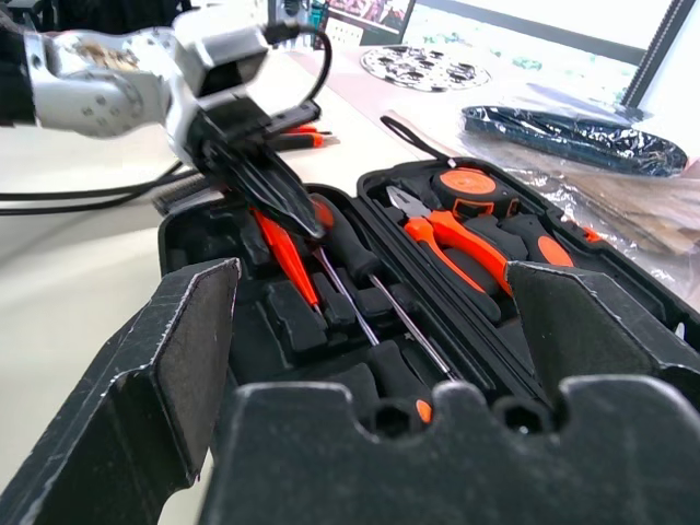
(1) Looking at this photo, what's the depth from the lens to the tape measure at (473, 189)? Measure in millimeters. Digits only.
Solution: 350
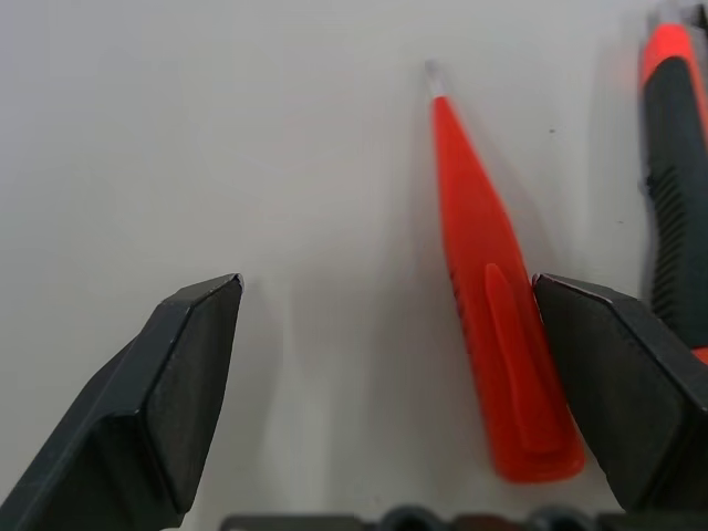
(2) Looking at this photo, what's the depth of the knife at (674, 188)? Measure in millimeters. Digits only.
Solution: 112
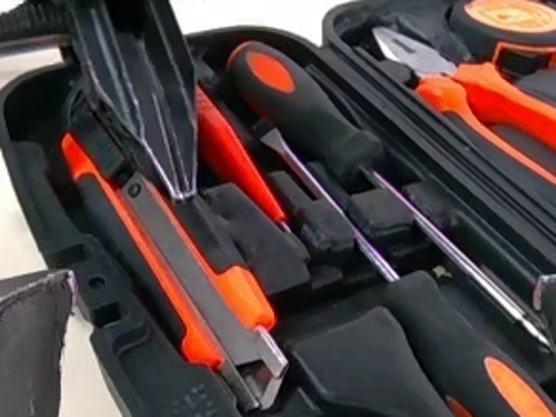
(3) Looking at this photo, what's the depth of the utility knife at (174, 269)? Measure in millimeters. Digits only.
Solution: 232
